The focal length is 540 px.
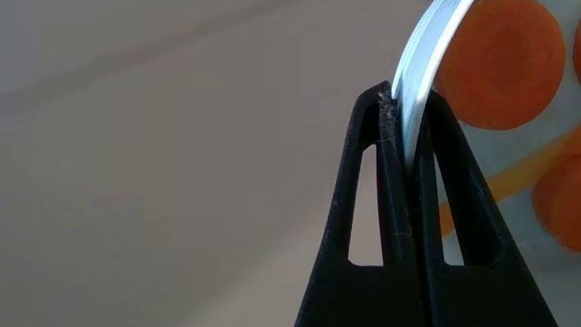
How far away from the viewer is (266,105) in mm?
406

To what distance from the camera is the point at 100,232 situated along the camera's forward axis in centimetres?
32.8

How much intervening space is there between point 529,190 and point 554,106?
0.104 ft

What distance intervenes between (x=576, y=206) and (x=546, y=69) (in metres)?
0.05

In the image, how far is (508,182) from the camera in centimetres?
18.5

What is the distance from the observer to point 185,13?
46.8cm

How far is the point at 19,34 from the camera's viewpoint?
430 millimetres

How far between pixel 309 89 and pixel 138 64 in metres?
0.13

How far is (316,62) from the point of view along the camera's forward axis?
0.44m

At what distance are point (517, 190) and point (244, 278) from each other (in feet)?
0.58

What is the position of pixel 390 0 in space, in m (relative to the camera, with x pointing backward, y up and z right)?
(-0.512, 0.160, 0.098)

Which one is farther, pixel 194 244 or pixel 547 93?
pixel 194 244

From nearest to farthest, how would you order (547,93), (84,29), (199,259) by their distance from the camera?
(547,93)
(199,259)
(84,29)

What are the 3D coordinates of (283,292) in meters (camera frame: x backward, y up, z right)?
(-0.312, -0.073, -0.003)

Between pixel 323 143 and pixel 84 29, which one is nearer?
pixel 323 143

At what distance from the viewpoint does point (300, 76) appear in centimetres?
42.9

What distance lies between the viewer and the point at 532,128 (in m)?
0.18

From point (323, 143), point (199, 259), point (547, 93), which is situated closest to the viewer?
point (547, 93)

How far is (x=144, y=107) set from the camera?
39.4cm

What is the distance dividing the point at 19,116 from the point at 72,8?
0.12 metres

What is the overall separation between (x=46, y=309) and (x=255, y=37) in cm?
25.9

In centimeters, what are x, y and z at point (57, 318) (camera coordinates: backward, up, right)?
(-29.5, -7.9, -11.9)

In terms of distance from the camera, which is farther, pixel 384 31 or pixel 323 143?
pixel 384 31
